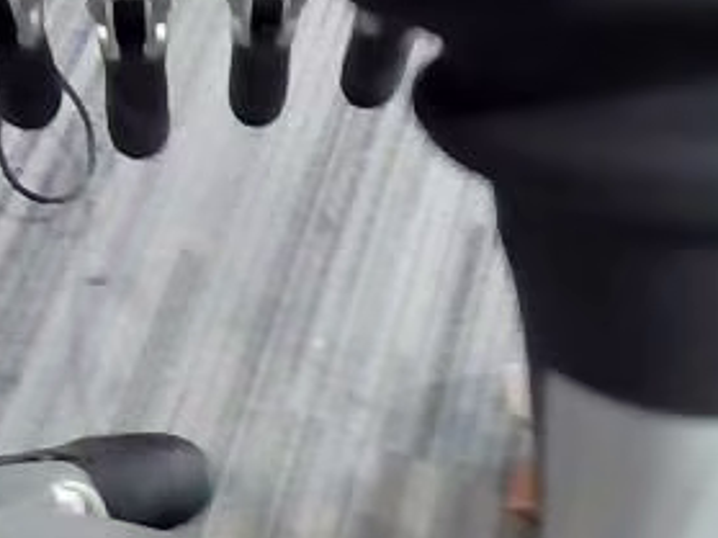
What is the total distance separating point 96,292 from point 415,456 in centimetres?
29.4

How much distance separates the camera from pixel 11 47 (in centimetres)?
14.1

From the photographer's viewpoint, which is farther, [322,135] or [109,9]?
[322,135]

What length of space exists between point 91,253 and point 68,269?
0.02 meters

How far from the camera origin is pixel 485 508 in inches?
27.01

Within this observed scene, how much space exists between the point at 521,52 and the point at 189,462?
1.752ft

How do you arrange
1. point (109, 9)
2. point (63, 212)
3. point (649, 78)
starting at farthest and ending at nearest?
point (63, 212) → point (109, 9) → point (649, 78)

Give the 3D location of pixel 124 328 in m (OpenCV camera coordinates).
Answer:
(-0.179, 0.046, 0.579)

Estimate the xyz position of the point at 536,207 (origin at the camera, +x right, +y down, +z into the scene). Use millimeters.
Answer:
(14, -5, 66)

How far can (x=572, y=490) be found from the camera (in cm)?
8.2

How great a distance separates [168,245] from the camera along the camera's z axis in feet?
2.00

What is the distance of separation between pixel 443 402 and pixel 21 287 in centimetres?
36.1

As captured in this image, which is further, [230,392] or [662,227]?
[230,392]

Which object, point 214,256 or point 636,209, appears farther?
point 214,256

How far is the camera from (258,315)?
2.073ft

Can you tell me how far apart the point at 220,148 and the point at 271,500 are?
0.29m

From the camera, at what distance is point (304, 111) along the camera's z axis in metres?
0.69

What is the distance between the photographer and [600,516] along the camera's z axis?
0.08 metres

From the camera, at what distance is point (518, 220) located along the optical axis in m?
0.07

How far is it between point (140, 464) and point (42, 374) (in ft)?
0.34

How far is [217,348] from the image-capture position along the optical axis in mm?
609

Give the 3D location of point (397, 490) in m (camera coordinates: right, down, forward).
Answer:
(0.028, 0.177, 0.651)

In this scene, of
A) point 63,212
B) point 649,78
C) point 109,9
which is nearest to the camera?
point 649,78
